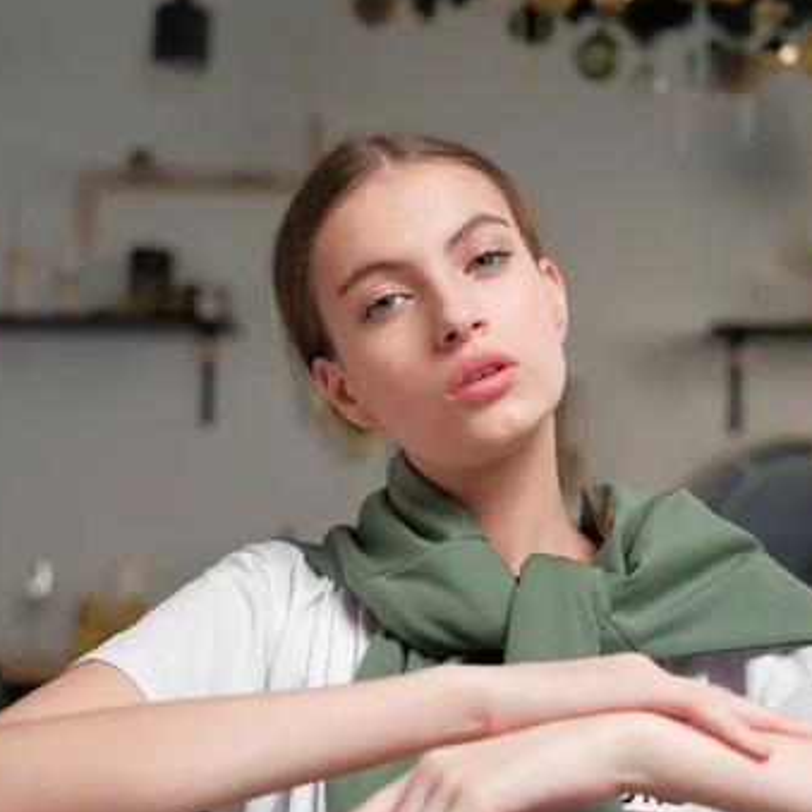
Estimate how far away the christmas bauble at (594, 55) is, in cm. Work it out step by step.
Opposite edges: (600, 28), (600, 81)
Real span ≈ 9.1 cm
Span in pixels = 81 - 28 = 53 px
Focal length ≈ 1760 px
Distance from the camera = focal length * real span / span in pixels = 1760 * 9.1 / 53 = 302.2 cm
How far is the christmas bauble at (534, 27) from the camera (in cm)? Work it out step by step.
Opposite edges: (508, 25), (554, 25)
Real span ≈ 7.6 cm
Span in pixels = 554 - 508 = 46 px
Distance from the camera = focal length * real span / span in pixels = 1760 * 7.6 / 46 = 290.8 cm
